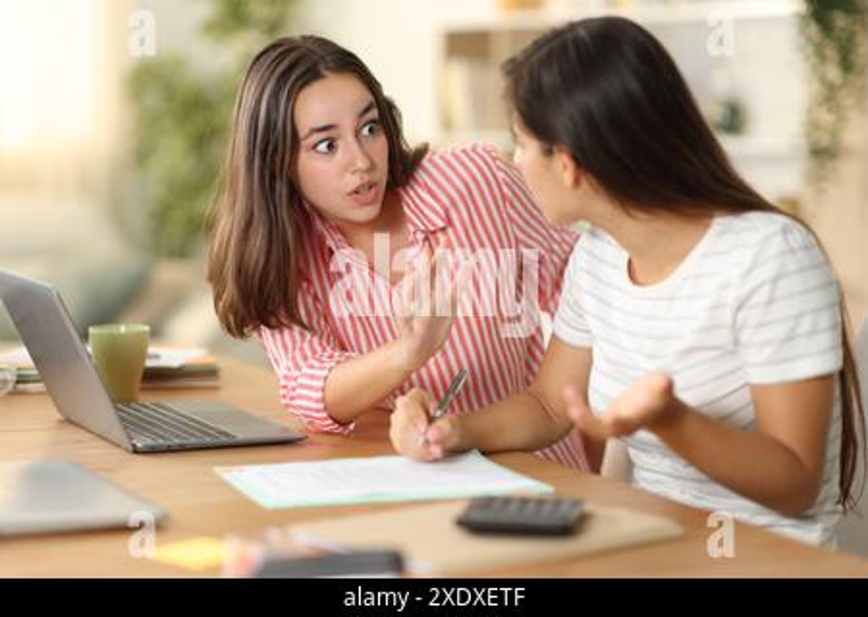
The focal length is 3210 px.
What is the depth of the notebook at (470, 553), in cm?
253.0
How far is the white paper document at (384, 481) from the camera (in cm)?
276.4
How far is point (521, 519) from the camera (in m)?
2.543
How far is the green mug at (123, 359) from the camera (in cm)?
325.0
